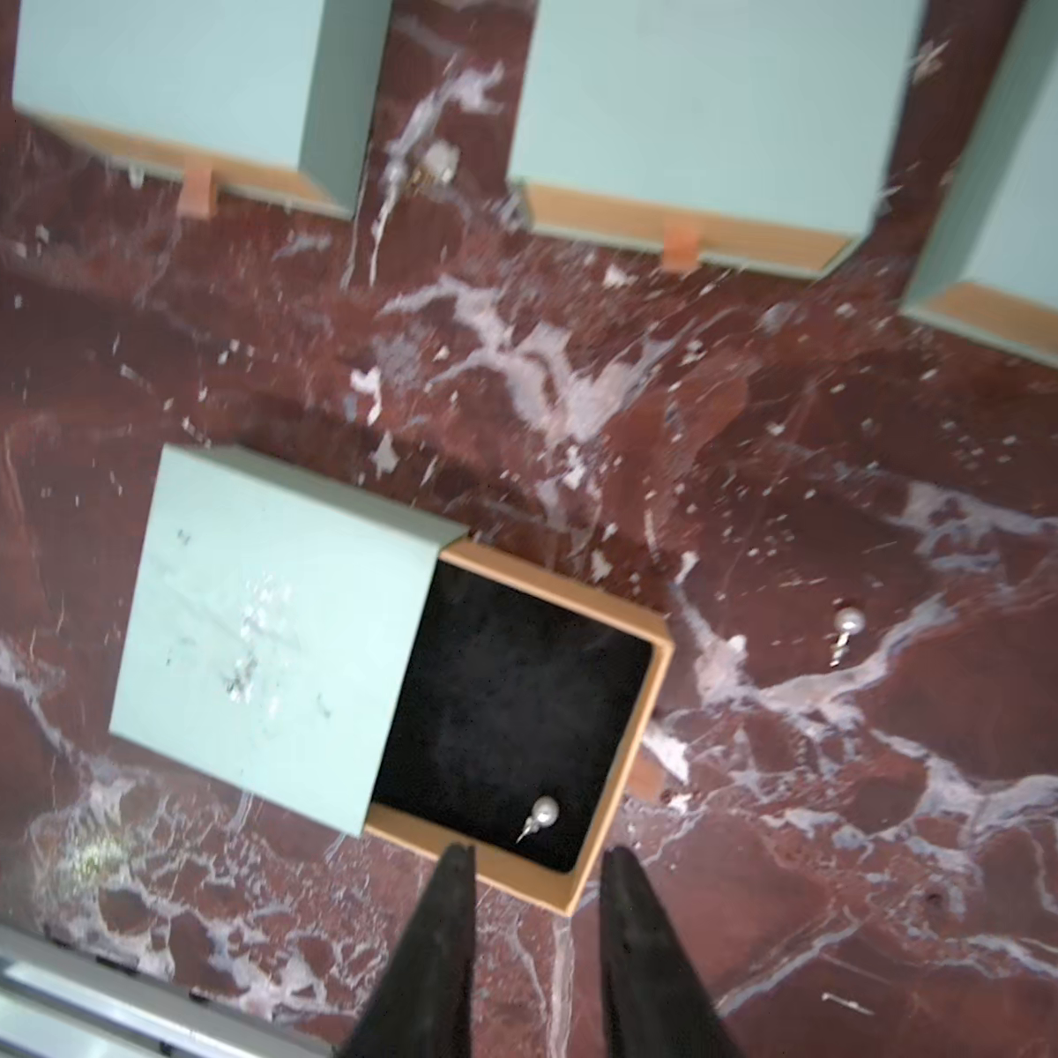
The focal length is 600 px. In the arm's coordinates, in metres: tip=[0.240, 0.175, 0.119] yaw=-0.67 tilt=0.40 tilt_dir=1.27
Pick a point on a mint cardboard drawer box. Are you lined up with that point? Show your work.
Mint cardboard drawer box: at (236, 85)
Spot straight below the gripper: (582, 673)
Error right in the picture ≈ -0.096 m
Error up in the picture ≈ 0.158 m
Picture right, in the arm's axes = (cos(yaw), sin(yaw)) = (cos(-0.67), sin(-0.67)) = (0.784, -0.621)
Picture up, in the arm's axes = (-sin(yaw), cos(yaw)) = (0.621, 0.784)
Move = error right × picture right + error up × picture up = -0.096 × (0.784, -0.621) + 0.158 × (0.621, 0.784) = (0.023, 0.183) m
Target = tip + move = (0.240, 0.175) + (0.023, 0.183) = (0.263, 0.358) m
Length of the move = √(0.023² + 0.183²) = 0.184 m
Lined up (within 0.02 m)? 0.184 ≥ 0.02, so no
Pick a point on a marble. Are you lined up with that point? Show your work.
Marble: at (1041, 831)
Spot straight below the gripper: (582, 673)
Error right in the picture ≈ 0.146 m
Error up in the picture ≈ -0.046 m
Picture right, in the arm's axes = (cos(yaw), sin(yaw)) = (cos(-0.67), sin(-0.67)) = (0.784, -0.621)
Picture up, in the arm's axes = (-sin(yaw), cos(yaw)) = (0.621, 0.784)
Move = error right × picture right + error up × picture up = 0.146 × (0.784, -0.621) + (-0.046) × (0.621, 0.784) = (0.086, -0.127) m
Target = tip + move = (0.240, 0.175) + (0.086, -0.127) = (0.326, 0.048) m
Length of the move = √(0.086² + (-0.127)²) = 0.153 m
Lined up (within 0.02 m)? 0.153 ≥ 0.02, so no
